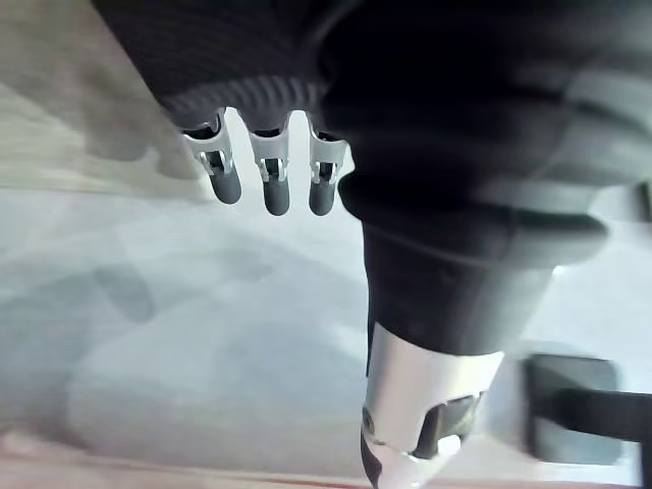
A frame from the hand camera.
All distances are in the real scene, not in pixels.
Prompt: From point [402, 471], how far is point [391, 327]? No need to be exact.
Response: I get 52mm.

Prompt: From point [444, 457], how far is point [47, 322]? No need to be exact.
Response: I get 228mm.

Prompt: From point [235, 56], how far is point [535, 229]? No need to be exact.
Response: I get 70mm.

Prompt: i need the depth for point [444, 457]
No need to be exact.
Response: It's 90mm away.

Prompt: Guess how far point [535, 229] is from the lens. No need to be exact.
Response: It's 57mm away.

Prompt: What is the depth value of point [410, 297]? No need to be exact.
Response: Close to 72mm.

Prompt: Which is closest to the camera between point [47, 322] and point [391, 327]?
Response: Point [391, 327] is nearer.

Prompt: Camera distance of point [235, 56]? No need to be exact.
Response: Close to 66mm.

